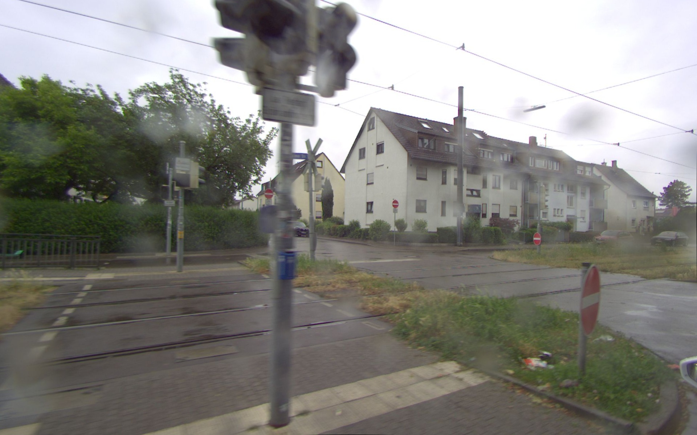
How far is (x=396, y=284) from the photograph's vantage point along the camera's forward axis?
28.6ft

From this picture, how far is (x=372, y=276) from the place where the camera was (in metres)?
9.80

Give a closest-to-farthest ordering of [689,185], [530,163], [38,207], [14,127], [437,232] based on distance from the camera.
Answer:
1. [689,185]
2. [38,207]
3. [14,127]
4. [437,232]
5. [530,163]

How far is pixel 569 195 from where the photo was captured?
44.1 metres

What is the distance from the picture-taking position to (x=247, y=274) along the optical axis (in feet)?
32.8

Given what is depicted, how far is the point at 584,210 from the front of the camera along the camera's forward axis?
147 ft

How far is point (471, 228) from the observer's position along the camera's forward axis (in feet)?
91.0

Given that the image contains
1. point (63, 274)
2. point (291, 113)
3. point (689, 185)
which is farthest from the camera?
point (689, 185)

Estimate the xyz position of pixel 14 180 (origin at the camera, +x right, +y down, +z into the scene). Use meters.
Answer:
(-13.21, -1.50, 14.04)

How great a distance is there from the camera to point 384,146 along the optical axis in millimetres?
33209

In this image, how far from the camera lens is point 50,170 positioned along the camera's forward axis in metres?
14.2

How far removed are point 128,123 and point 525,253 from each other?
19665 mm

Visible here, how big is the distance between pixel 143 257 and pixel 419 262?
11.1 m

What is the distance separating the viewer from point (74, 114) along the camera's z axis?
1566cm

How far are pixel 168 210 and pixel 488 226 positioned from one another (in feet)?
75.5

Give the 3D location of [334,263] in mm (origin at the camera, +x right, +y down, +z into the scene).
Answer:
(-528, 1342, 11494)

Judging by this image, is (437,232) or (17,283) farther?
(437,232)

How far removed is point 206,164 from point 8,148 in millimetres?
7649

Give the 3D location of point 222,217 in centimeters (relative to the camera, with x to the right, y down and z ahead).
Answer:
(-656, -14, 1821)

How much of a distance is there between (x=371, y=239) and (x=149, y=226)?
1658cm

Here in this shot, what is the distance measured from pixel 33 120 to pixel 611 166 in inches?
2614

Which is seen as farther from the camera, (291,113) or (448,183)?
(448,183)

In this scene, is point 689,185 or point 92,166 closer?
point 689,185
